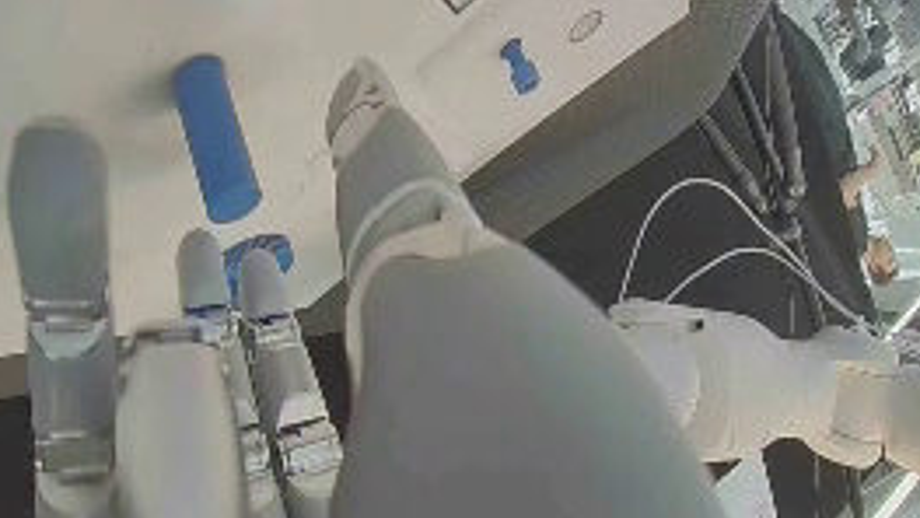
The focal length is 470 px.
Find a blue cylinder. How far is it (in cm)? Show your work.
Position in the image: (225, 176)
Edge pixels: (192, 61), (239, 219)
Span in the image = √((239 - 192)² + (219 - 61)²) = 165 px
Real span ≈ 4.3 cm
Depth = focal length · real span / span in the image = 470 · 4.3 / 165 = 12.2 cm
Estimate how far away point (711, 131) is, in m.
0.633
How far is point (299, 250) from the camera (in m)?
0.326
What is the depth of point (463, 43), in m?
0.197
